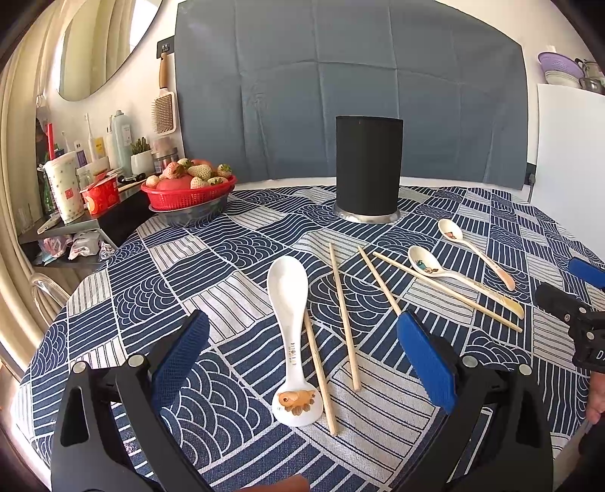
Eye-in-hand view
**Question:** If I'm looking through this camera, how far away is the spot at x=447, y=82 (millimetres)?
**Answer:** 437 millimetres

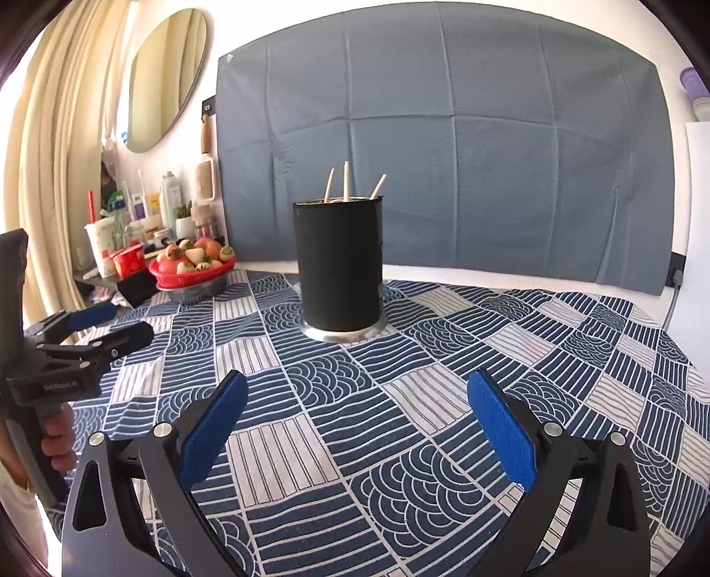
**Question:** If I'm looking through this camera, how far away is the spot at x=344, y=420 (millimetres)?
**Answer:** 212 millimetres

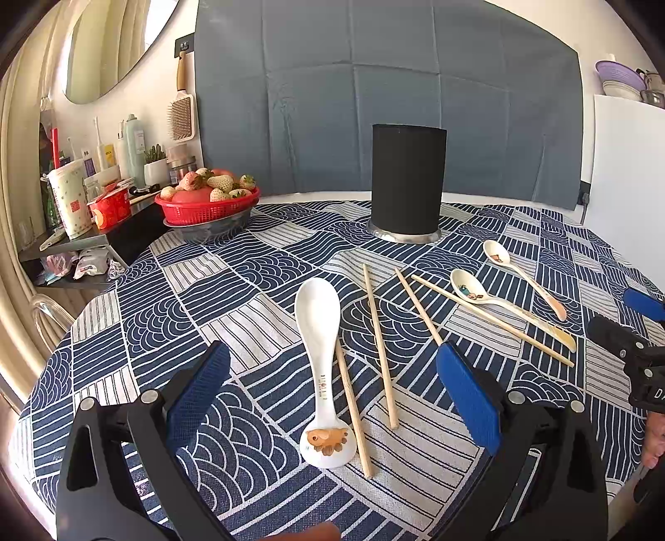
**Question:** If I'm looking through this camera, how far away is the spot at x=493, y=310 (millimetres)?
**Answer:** 211 millimetres

